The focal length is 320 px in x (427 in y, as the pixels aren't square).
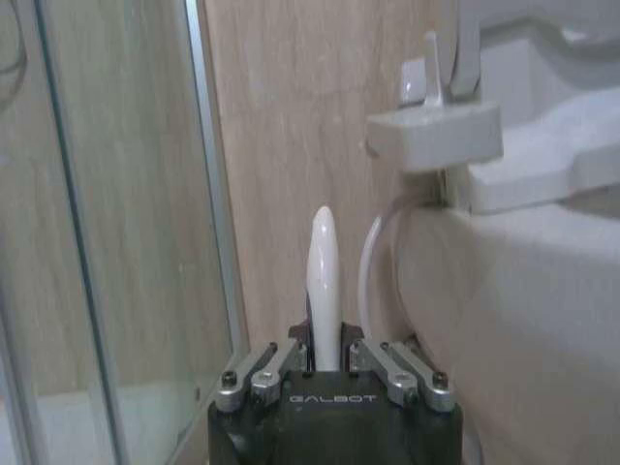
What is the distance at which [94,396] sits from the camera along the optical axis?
1.375 ft

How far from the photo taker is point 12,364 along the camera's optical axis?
300 millimetres

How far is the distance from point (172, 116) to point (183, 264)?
22.9 centimetres

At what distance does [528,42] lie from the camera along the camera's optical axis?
0.310m

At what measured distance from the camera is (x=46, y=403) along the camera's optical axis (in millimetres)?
341

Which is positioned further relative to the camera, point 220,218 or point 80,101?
point 220,218

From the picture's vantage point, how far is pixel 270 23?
65.8cm

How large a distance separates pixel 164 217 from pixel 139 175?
8.5 centimetres

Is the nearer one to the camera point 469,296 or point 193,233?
point 469,296

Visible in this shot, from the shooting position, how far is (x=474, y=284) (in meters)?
0.295

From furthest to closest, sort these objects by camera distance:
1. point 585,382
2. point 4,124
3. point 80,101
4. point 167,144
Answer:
point 167,144 → point 80,101 → point 4,124 → point 585,382

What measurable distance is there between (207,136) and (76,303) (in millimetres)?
375

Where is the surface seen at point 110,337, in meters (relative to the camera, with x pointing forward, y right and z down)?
(0.459, -0.298, 0.106)

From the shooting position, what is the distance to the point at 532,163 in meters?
0.276

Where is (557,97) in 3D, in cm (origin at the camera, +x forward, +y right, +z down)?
(31.8, 25.3, -11.2)

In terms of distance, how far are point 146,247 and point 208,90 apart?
0.951 feet

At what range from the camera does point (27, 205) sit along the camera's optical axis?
1.070ft
